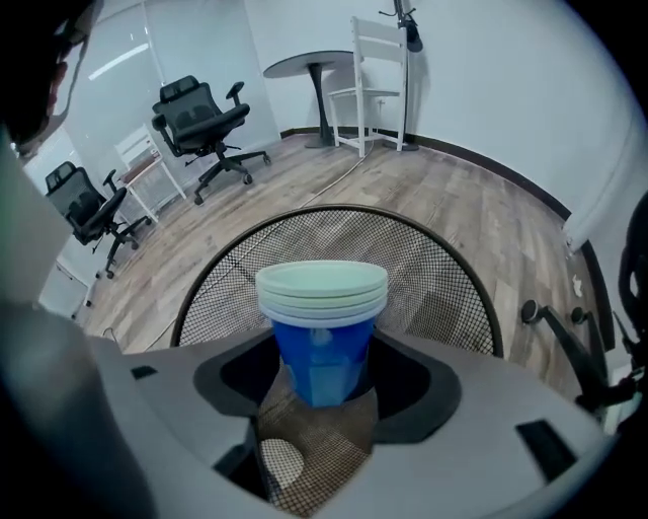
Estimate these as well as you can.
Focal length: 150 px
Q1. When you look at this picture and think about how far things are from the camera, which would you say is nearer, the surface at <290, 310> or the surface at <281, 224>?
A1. the surface at <290, 310>

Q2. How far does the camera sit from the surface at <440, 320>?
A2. 29.4 centimeters

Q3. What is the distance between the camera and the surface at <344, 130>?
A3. 141.8 centimeters

